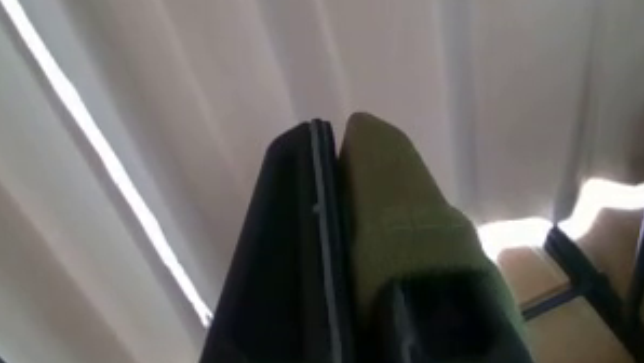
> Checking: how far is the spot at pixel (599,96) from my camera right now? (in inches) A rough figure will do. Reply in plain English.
Roughly 38 in from the viewpoint.
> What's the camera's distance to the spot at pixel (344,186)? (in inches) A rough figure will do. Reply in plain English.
That's 7 in.
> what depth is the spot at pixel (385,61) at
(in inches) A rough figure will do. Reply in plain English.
Approximately 32 in.
